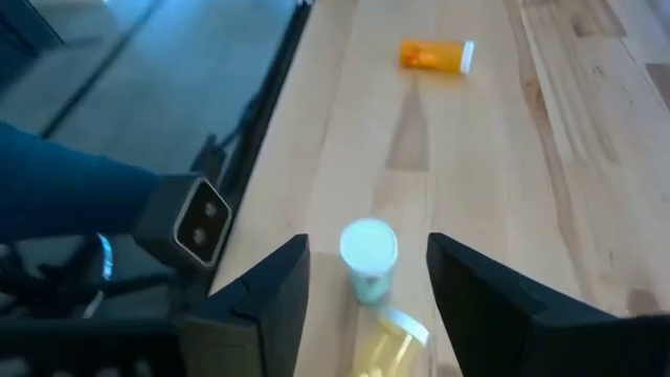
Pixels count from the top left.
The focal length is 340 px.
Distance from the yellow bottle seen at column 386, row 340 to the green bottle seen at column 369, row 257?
56 mm
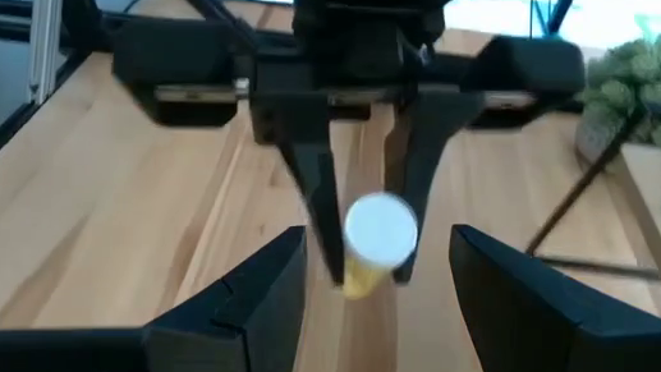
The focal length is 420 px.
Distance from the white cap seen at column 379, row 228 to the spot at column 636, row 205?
183 mm
